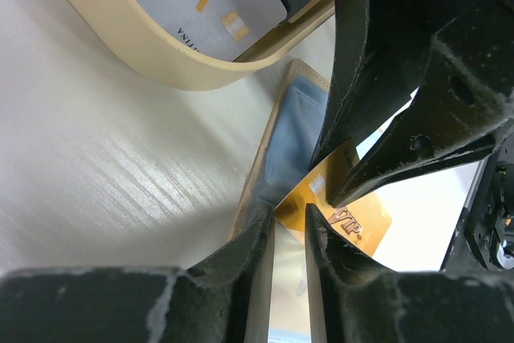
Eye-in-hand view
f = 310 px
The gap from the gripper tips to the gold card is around five centimetres.
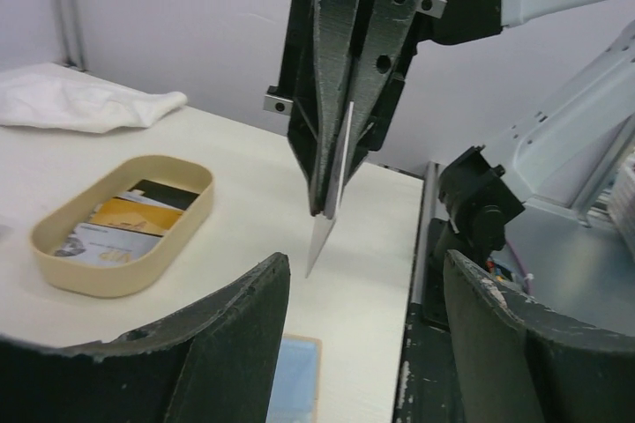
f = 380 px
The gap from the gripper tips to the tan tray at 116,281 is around twenty-seven centimetres.
